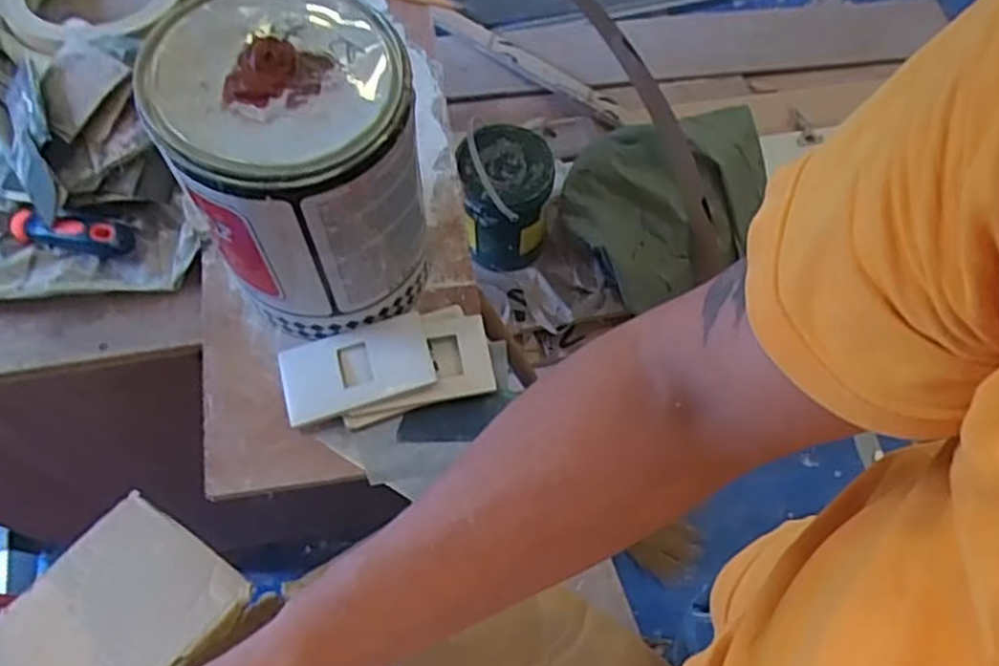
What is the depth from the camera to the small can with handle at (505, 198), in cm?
133.4
